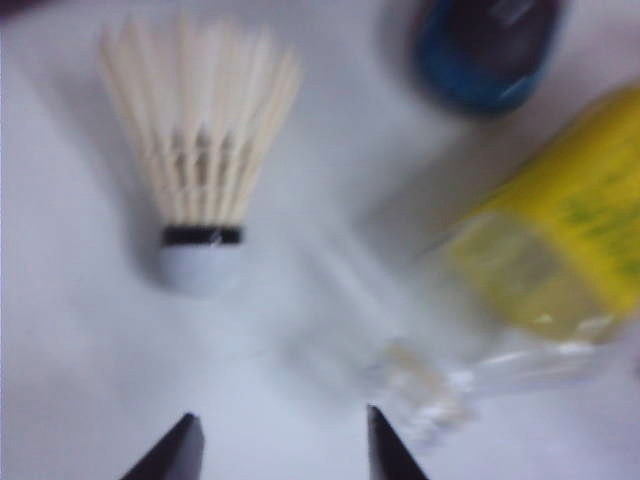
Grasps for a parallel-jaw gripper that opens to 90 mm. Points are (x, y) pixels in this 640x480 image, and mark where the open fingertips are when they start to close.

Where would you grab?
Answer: [[100, 190], [308, 161]]

